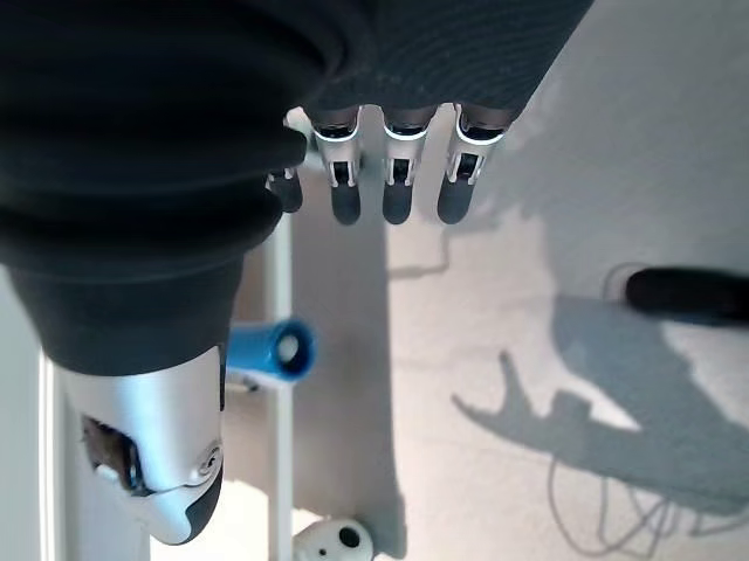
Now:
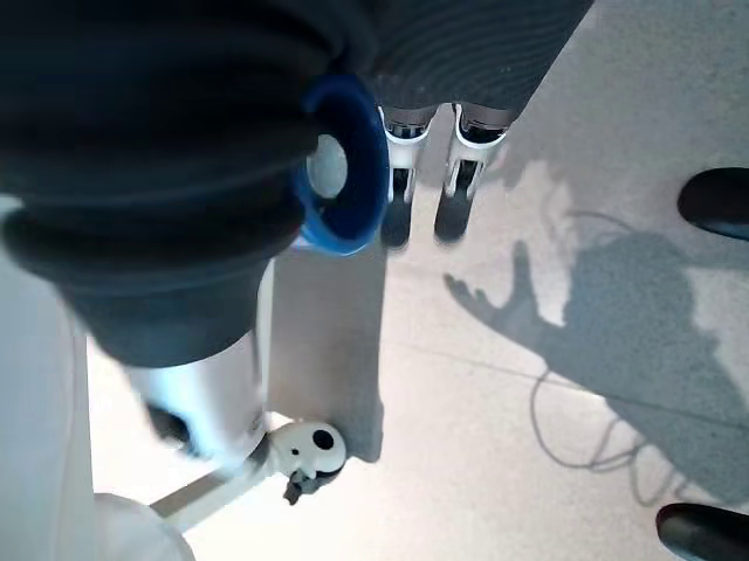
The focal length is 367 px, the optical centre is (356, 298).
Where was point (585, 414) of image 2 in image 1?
[593, 496]
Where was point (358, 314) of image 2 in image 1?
[372, 408]
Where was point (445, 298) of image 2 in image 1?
[447, 394]
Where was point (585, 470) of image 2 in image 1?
[607, 555]
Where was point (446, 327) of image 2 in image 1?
[451, 416]
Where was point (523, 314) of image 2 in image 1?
[517, 401]
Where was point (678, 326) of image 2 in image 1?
[655, 404]
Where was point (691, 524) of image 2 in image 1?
out of view
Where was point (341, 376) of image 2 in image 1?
[362, 470]
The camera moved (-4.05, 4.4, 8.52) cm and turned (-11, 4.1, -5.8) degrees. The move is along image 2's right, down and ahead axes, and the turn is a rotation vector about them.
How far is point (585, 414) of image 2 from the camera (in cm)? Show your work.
Match in image 1: (593, 496)
Lens distortion: small
Corrected for the turn = (593, 496) rotated by (11, -4.1, 5.8) degrees = (525, 426)
Shift in x = 525 - 585 = -60 px
Pixels from centre = 525 - 356 = 169 px
Depth = (focal length * move right - pixels from centre * move ahead) / shift = (367 * (-4.05) - 169 * 8.52) / (-60) = (-1486.35 - 1439.88) / (-60) = -2926.23 / (-60) = 48.8 cm
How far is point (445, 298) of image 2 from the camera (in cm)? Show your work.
Match in image 1: (447, 394)
Lens distortion: small
Corrected for the turn = (447, 394) rotated by (11, -4.1, 5.8) degrees = (411, 328)
Shift in x = 411 - 445 = -34 px
Pixels from centre = 411 - 356 = 55 px
Depth = (focal length * move right - pixels from centre * move ahead) / shift = (367 * (-4.05) - 55 * 8.52) / (-34) = (-1486.35 - 468.6) / (-34) = -1954.95 / (-34) = 57.5 cm
